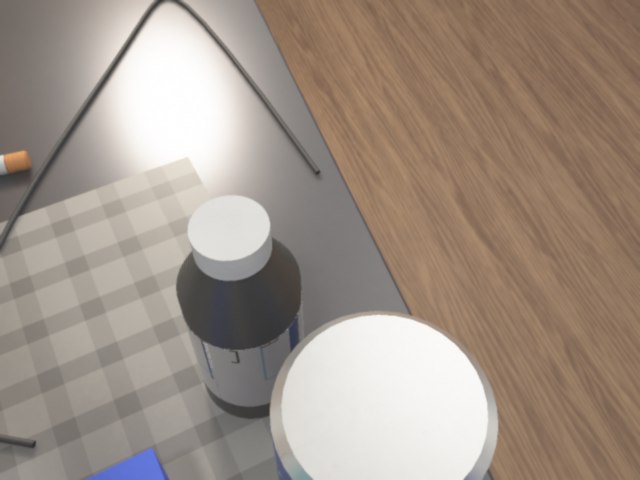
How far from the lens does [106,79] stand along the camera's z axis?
0.48 m

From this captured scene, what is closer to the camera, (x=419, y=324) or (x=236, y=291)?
(x=419, y=324)

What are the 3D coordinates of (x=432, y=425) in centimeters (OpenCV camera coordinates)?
(3.5, 5.9, 22.7)

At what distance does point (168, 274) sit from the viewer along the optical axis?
39.3cm

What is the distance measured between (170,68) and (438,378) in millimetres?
335

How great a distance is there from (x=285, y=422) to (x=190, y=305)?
7.3cm

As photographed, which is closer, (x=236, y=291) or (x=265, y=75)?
(x=236, y=291)

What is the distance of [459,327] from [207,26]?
0.72 m

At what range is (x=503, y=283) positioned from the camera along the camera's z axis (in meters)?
1.16

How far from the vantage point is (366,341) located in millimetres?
245

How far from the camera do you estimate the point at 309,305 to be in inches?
15.00

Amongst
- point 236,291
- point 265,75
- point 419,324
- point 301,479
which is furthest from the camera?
point 265,75

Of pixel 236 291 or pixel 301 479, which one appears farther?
pixel 236 291

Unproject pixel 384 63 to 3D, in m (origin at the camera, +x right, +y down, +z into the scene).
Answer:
(0.132, -0.361, 1.471)

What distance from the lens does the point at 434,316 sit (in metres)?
1.12

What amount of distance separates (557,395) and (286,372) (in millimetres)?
897

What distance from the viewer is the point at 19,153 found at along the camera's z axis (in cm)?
43.2

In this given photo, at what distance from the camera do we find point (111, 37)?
513mm

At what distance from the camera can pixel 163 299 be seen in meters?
0.38

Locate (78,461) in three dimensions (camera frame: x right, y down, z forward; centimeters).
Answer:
(-11.2, 10.2, 33.2)

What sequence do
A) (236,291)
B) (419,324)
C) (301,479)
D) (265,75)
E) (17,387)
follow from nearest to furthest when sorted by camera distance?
(301,479), (419,324), (236,291), (17,387), (265,75)

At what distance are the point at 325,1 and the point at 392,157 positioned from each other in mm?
483

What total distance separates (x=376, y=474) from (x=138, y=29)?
15.66 inches
